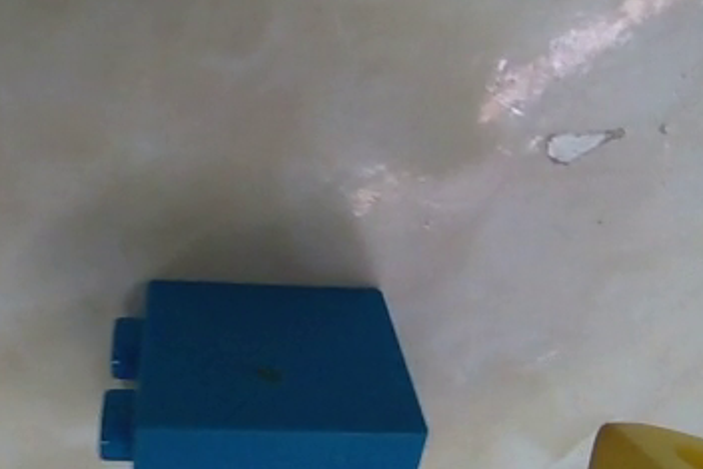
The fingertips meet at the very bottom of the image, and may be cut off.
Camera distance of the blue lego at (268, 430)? 10 centimeters
